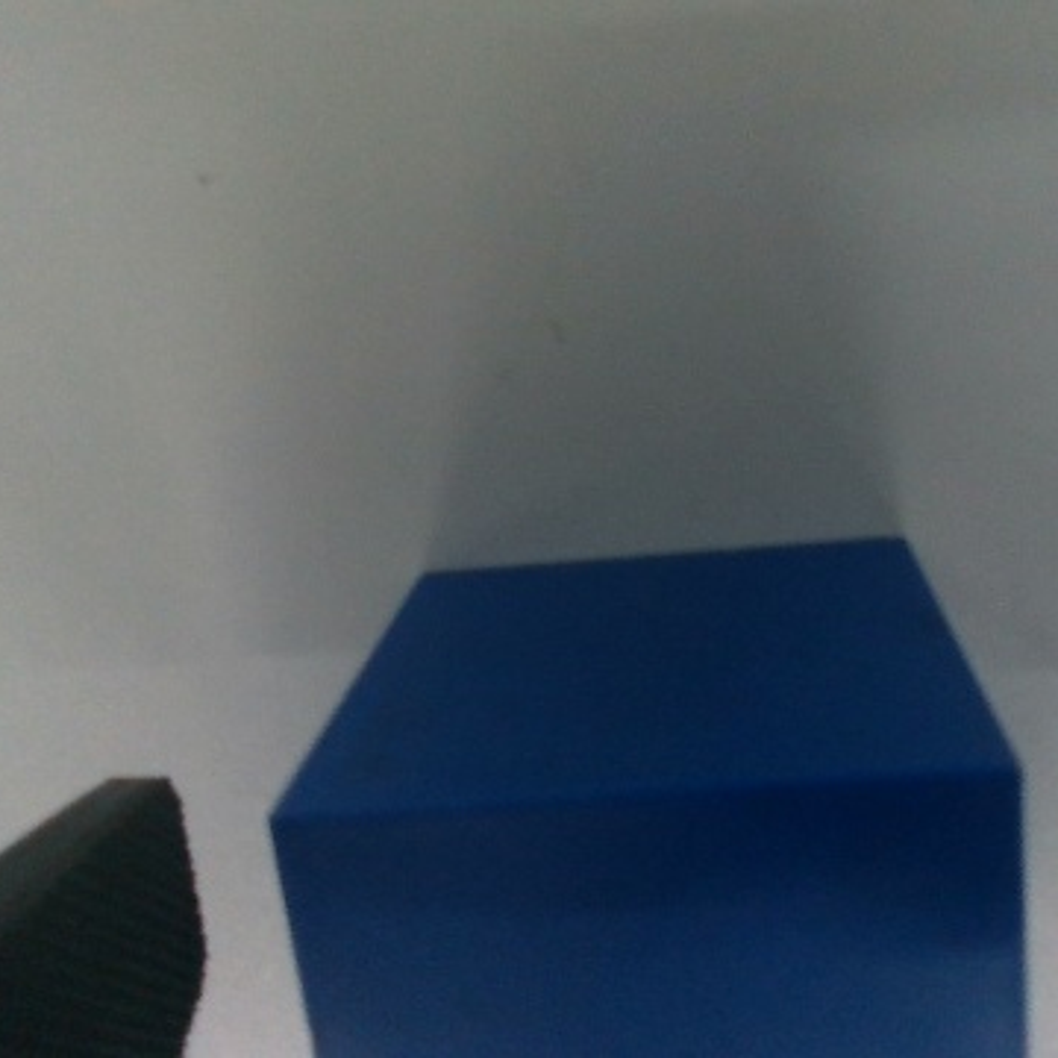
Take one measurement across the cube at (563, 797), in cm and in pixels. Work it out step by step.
Real size ≈ 6.2 cm
Edge pixels: (283, 797), (1018, 797)
Size in pixels = 1018 - 283 = 735 px
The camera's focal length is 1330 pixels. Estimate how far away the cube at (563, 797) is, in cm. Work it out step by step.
Distance = focal length · real size / size in pixels = 1330 · 6.2 / 735 = 11.2 cm
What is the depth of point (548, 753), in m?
0.117
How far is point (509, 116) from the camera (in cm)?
14.0
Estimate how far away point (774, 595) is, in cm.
14.8
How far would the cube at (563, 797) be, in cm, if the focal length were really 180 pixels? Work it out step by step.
Distance = focal length · real size / size in pixels = 180 · 6.2 / 735 = 1.5 cm
